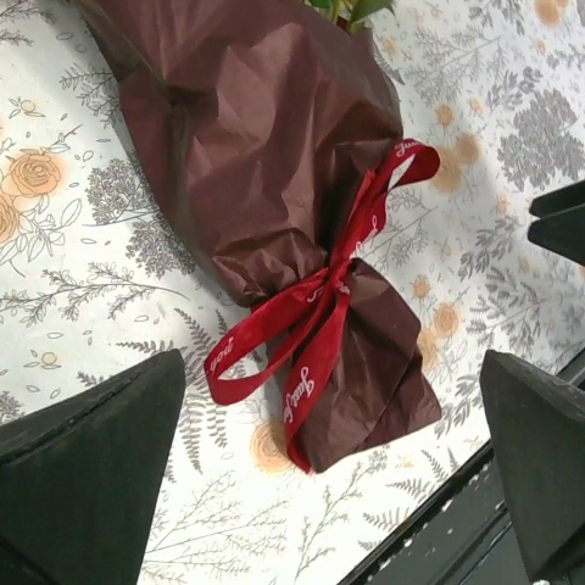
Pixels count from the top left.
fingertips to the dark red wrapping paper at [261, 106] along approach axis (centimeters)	20.9
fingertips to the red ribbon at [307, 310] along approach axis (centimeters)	13.9
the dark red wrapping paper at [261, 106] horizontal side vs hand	left
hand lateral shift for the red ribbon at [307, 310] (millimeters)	20 to the left
